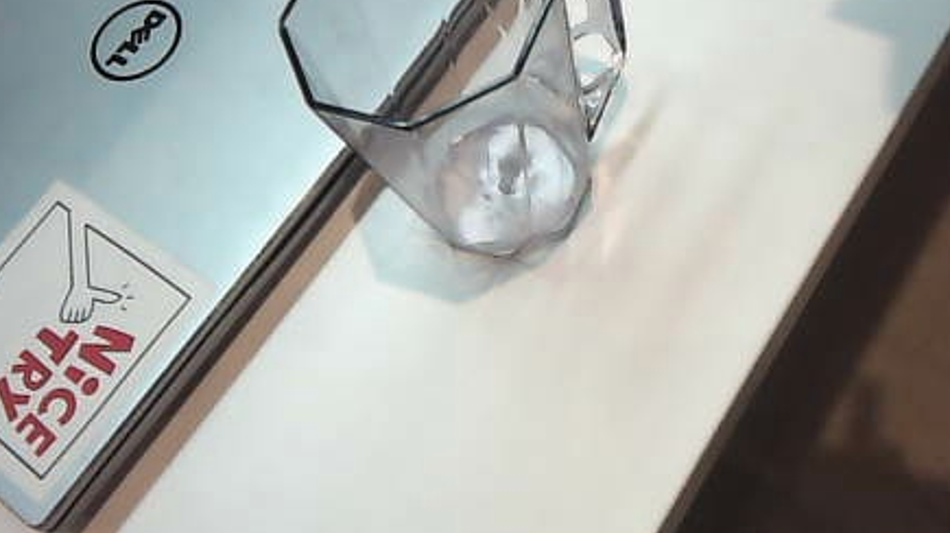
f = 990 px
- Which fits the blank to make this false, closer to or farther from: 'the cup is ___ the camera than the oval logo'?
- Farther from.
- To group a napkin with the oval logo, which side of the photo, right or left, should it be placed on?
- Left.
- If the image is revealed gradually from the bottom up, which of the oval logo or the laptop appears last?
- The oval logo.
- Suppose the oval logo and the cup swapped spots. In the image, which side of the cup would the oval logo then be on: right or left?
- Right.
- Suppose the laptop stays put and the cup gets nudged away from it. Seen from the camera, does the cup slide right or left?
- Right.
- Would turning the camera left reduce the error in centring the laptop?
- Yes.
